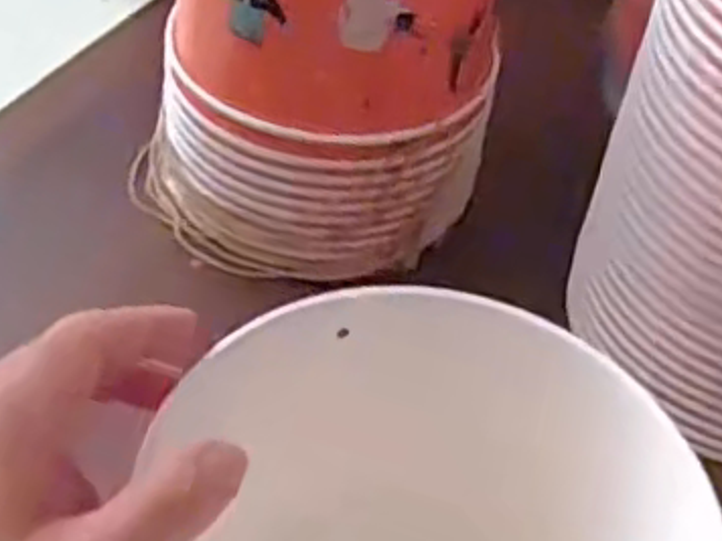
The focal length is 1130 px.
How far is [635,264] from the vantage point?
505 mm

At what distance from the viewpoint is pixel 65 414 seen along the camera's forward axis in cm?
29.7

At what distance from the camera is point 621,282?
1.679 feet

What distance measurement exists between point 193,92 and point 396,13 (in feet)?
0.36

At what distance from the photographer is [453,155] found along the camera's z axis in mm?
539

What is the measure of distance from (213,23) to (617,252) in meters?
0.21

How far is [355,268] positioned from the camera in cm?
55.3

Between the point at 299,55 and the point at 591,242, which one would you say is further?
the point at 591,242

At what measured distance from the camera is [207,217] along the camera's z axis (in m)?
0.55

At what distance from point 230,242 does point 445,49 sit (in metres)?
0.14

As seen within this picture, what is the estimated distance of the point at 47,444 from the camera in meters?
0.29

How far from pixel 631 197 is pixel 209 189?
19.6cm

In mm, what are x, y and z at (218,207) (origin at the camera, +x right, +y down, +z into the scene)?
(-69, -31, 544)

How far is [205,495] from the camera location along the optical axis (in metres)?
0.30

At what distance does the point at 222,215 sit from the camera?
0.55 m

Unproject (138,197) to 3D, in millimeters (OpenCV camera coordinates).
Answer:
(-117, -38, 590)

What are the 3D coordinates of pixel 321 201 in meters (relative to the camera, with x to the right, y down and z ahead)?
(-0.018, -0.032, 0.520)

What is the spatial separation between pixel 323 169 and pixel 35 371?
0.24 m

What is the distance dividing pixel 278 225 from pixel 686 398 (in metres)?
0.20
